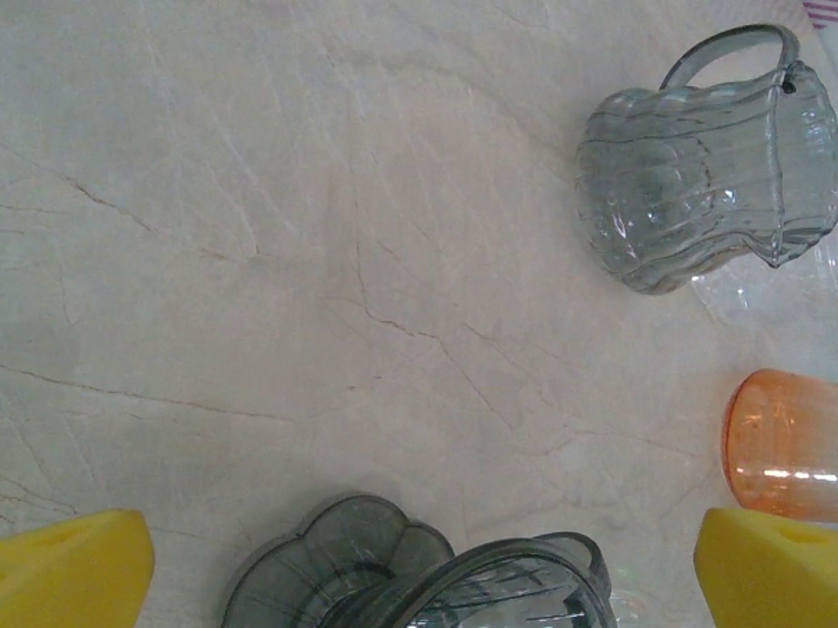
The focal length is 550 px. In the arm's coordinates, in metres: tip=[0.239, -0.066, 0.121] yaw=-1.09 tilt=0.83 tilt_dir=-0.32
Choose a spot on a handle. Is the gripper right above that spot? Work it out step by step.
Handle: pixel (727, 42)
Spot straight below the gripper: (220, 466)
Gap right in the image ≈ 0.233 m
Gap up in the image ≈ 0.201 m
Image right, in the arm's axes = (cos(yaw), sin(yaw)) = (cos(-1.09), sin(-1.09)) = (0.462, -0.887)
Image up, in the arm's axes = (-sin(yaw), cos(yaw)) = (0.887, 0.462)
Move = gap right × image right + gap up × image up = 0.233 × (0.462, -0.887) + 0.201 × (0.887, 0.462) = (0.286, -0.114) m
Goal = tip + move = (0.239, -0.066) + (0.286, -0.114) = (0.525, -0.180) m
Distance to move = √(0.286² + (-0.114)²) = 0.308 m
Lined up (within 0.02 m)? 0.308 ≥ 0.02, so no
